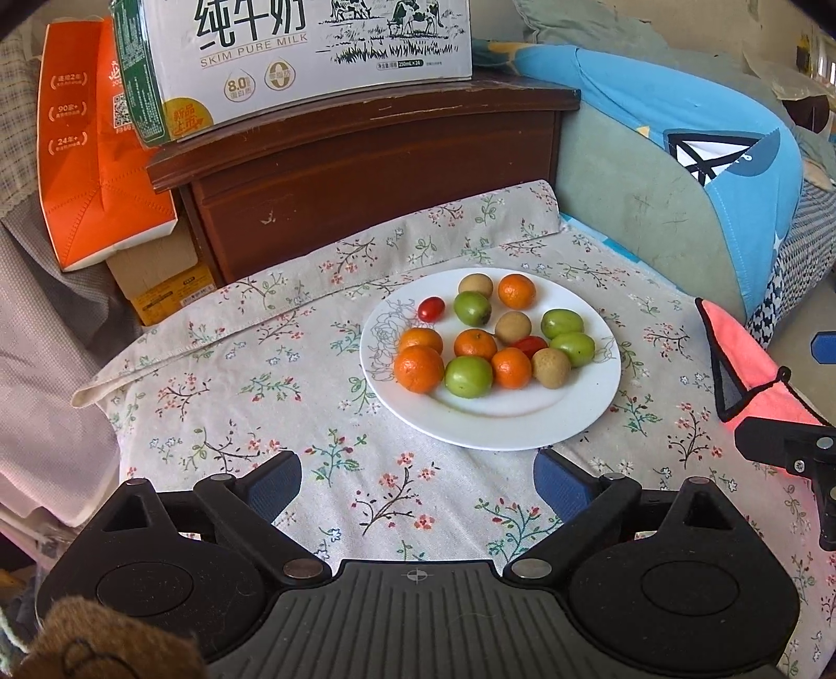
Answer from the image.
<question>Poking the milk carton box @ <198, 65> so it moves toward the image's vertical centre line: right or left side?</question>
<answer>Left</answer>
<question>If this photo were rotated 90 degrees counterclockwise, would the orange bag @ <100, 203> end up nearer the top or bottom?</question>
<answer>Bottom</answer>
